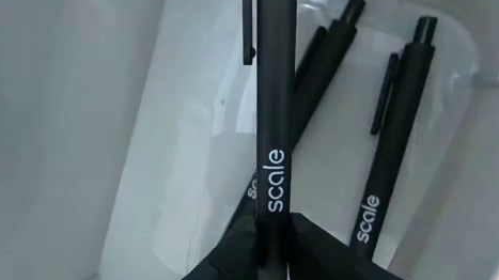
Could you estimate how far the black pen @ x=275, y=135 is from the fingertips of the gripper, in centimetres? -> 3.4
